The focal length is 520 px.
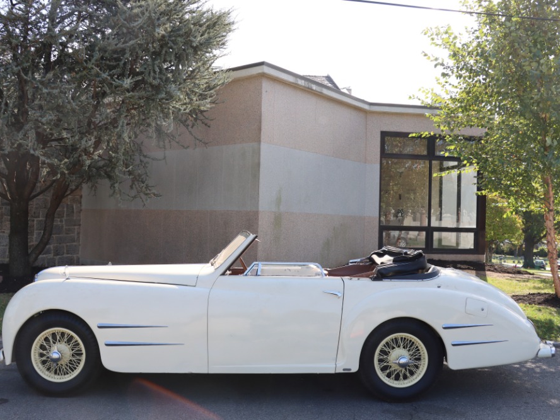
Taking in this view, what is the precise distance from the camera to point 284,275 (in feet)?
15.6

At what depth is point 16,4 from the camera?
28.3ft

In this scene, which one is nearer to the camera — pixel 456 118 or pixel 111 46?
pixel 111 46

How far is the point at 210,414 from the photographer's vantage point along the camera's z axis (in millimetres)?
4098

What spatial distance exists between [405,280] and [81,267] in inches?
119

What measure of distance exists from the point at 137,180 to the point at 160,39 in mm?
3024

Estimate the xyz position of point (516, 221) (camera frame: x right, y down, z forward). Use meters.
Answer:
(11.39, 0.56, 25.25)

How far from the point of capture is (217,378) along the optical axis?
16.8ft

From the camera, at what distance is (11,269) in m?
10.8

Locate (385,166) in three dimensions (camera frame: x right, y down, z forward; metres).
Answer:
(2.92, -1.20, 14.53)

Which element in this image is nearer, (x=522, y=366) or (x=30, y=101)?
(x=522, y=366)

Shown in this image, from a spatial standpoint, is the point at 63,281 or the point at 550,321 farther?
the point at 550,321

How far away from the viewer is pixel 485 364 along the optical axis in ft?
14.9

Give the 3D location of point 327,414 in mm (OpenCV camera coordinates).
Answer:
(381, 1638, 4178)

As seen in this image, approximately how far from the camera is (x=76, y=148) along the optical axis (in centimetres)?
953

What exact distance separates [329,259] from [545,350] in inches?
315

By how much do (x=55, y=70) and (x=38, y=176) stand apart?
2801mm

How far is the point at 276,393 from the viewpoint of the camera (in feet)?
15.5

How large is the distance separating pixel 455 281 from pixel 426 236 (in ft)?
34.2

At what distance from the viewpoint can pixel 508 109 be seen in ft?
29.4

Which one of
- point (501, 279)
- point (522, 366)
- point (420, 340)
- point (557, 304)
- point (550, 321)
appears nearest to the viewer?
point (420, 340)

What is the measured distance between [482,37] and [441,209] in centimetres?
655

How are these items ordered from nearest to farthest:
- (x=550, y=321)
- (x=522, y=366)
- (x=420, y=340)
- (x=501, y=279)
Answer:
1. (x=420, y=340)
2. (x=522, y=366)
3. (x=550, y=321)
4. (x=501, y=279)
